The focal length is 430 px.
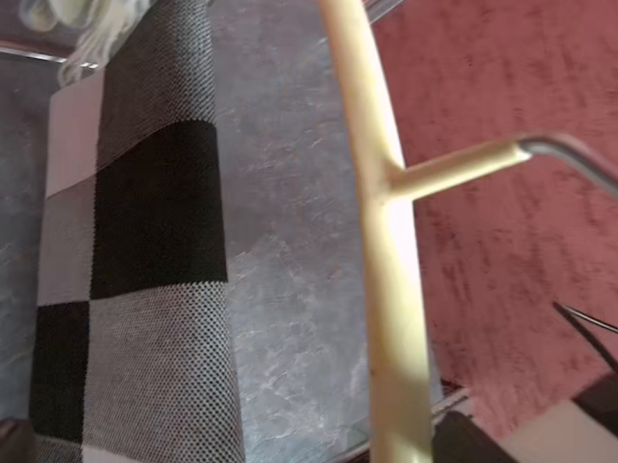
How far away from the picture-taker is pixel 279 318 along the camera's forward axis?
1.916 ft

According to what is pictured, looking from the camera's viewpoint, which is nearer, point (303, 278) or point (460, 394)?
point (303, 278)

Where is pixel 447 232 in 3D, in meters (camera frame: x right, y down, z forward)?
(0.248, -0.004, 0.875)

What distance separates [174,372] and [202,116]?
0.385ft

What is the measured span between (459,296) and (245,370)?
489 mm

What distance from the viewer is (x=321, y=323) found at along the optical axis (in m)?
0.641

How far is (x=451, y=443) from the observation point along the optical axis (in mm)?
98

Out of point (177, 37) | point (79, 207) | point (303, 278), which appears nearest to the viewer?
point (177, 37)

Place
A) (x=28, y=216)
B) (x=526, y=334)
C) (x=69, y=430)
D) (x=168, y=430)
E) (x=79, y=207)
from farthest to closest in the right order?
1. (x=526, y=334)
2. (x=28, y=216)
3. (x=79, y=207)
4. (x=69, y=430)
5. (x=168, y=430)

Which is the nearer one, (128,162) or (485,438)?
(485,438)

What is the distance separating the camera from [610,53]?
70.2cm

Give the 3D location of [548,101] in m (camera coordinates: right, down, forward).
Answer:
(0.371, -0.200, 0.755)

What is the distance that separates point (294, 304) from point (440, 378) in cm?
38.0

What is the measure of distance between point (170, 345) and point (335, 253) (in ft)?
1.666

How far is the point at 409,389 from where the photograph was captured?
0.302ft

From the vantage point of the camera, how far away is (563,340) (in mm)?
767

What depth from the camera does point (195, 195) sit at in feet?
0.672

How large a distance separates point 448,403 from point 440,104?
19.91 inches

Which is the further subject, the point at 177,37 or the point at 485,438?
the point at 177,37

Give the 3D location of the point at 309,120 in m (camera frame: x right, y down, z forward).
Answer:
(-0.006, -0.178, 0.726)

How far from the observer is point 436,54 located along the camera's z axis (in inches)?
34.08

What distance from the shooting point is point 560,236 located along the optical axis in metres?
0.759

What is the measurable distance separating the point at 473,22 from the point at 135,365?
831mm
